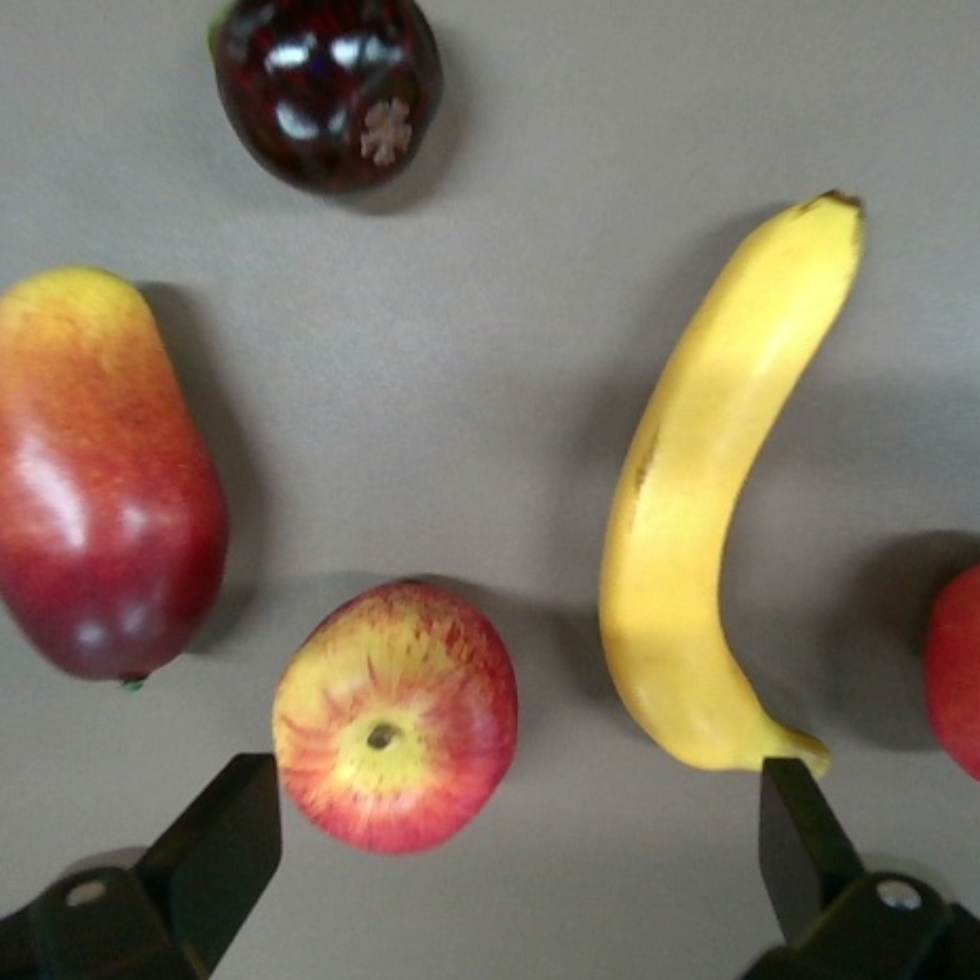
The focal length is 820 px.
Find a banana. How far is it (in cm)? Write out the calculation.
Location: (702, 505)
Edges: (707, 770), (744, 239)
Size in pixels = √((744 − 707)² + (770 − 239)²) = 532 px
Physical size ≈ 16.6 cm
Depth = focal length × physical size / size in pixels = 820 × 16.6 / 532 = 25.6 cm
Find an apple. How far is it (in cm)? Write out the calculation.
Location: (396, 717)
Edges: (321, 826), (477, 608)
Size in pixels = √((477 − 321)² + (826 − 608)²) = 268 px
Physical size ≈ 7.5 cm
Depth = focal length × physical size / size in pixels = 820 × 7.5 / 268 = 22.9 cm
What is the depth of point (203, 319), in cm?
26.7
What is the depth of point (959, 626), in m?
0.248
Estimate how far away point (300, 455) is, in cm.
27.4
